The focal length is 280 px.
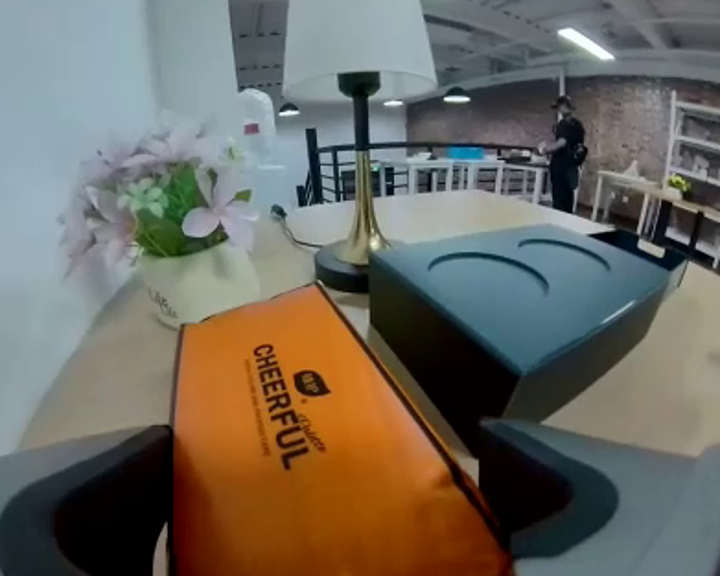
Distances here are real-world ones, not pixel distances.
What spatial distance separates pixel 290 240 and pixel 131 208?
322 millimetres

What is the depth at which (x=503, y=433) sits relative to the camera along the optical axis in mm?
78

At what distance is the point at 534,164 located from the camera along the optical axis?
2843mm

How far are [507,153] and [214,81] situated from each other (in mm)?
3848

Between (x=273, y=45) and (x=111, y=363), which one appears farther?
(x=273, y=45)

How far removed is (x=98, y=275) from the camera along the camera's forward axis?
27.4 cm

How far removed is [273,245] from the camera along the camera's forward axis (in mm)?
455

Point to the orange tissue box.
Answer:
(302,475)

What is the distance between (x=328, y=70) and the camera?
0.201m

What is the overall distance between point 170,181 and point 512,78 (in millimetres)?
5371

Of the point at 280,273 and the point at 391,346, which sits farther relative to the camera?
the point at 280,273

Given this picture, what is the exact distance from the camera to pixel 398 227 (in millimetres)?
532

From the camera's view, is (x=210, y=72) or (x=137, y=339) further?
(x=210, y=72)

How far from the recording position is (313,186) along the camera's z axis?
11.566 feet

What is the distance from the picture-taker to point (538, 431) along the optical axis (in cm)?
7.3

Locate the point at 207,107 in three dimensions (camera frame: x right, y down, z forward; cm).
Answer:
(-48.2, -60.5, 74.0)

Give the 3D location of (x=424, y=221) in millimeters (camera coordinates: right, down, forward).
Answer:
(133, -136, 565)

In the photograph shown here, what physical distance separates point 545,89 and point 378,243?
5013mm
